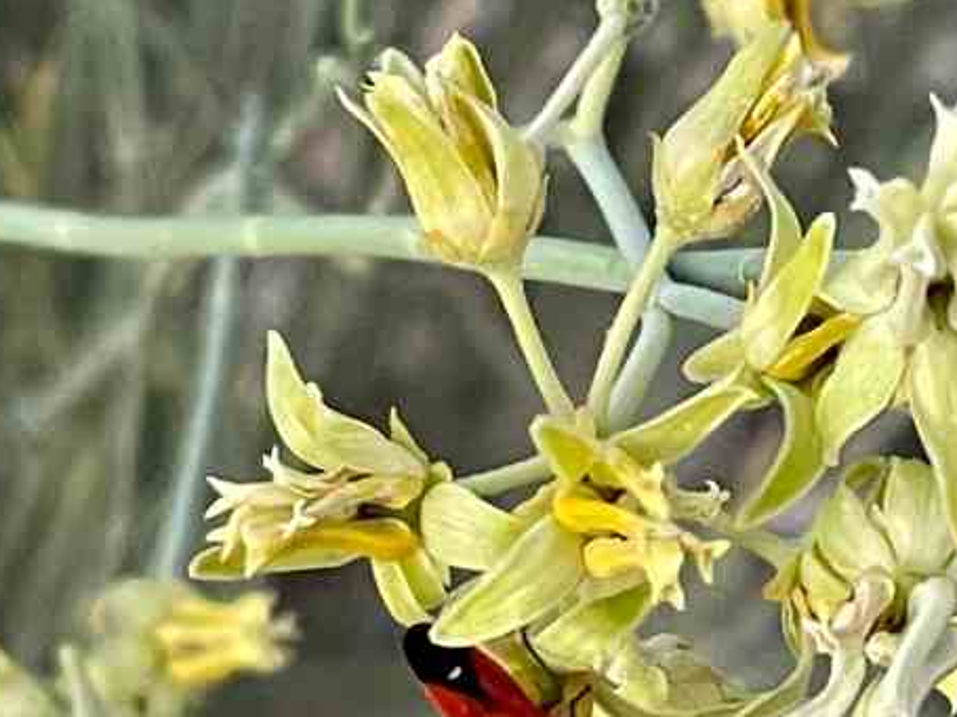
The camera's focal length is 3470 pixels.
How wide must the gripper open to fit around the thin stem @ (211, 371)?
2 mm

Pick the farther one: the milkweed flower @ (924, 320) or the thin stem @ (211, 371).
The thin stem

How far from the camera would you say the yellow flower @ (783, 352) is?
142 mm

